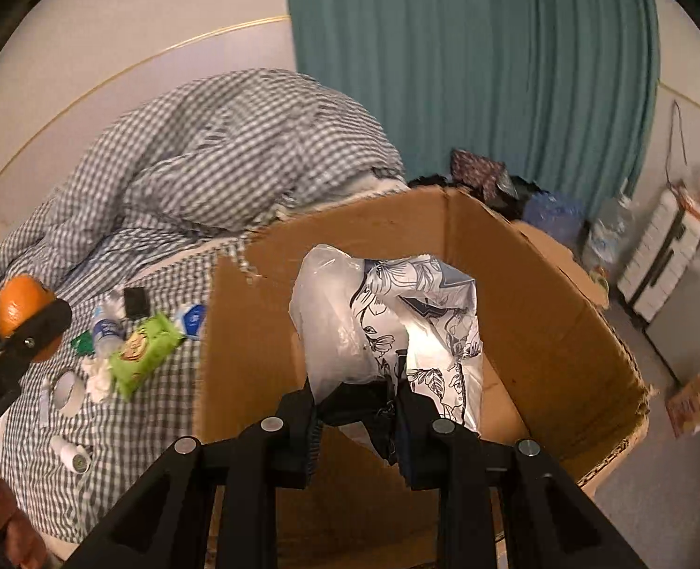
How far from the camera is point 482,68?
1.29 meters

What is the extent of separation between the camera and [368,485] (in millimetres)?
216

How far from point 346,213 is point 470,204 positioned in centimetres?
12.5

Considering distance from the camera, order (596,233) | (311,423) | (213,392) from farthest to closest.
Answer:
(596,233) > (213,392) > (311,423)

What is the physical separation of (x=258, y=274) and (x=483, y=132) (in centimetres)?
196.0

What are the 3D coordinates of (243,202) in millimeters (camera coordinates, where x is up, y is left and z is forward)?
(153, 199, 501)

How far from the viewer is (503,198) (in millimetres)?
1675

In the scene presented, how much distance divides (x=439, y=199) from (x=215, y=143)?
0.43 m

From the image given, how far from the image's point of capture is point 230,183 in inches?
18.67

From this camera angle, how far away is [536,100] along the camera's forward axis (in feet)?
4.67

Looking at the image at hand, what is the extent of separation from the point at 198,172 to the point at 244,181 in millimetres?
91

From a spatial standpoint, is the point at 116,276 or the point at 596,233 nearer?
the point at 116,276

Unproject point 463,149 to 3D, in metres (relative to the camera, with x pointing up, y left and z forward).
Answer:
(0.930, -0.766, 1.718)

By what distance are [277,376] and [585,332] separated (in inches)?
10.77

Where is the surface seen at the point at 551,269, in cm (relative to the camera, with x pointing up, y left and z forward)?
(1.3, -15.0, 17.8)

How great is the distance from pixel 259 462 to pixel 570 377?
0.722 ft

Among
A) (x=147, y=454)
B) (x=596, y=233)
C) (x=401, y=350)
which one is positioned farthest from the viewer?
(x=596, y=233)

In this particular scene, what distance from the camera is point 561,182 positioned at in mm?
1557

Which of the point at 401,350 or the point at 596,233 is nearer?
the point at 401,350

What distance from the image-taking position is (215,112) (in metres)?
0.49

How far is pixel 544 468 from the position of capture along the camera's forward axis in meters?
0.05

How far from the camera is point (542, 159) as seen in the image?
5.367 feet

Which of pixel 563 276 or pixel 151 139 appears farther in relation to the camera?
pixel 151 139
